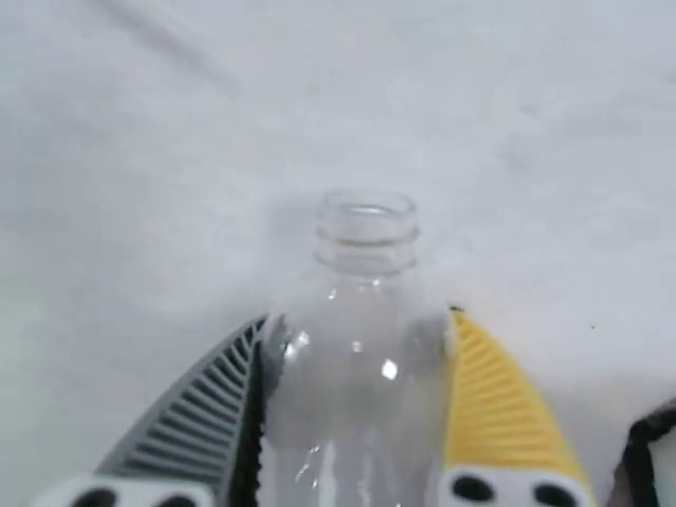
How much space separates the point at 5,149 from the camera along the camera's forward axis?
0.121 m

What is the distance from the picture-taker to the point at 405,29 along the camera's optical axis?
10.0 centimetres

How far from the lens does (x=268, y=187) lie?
0.117 meters

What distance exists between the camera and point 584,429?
13.1cm

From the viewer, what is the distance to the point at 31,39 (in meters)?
0.110

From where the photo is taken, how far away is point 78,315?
0.138m

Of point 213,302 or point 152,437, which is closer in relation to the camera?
point 152,437

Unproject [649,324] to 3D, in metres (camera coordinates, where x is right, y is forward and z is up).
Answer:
(0.076, 0.117, -0.017)

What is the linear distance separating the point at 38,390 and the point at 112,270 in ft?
0.178

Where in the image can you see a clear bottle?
(364, 350)

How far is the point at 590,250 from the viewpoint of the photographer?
0.369ft

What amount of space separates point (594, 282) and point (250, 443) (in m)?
0.087

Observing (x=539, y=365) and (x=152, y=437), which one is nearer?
(x=152, y=437)

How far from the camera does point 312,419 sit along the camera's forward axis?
113mm

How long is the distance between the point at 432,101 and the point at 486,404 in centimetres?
6.5

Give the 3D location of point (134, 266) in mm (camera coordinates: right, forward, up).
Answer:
(-56, 130, -3)

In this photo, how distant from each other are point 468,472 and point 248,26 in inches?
3.82
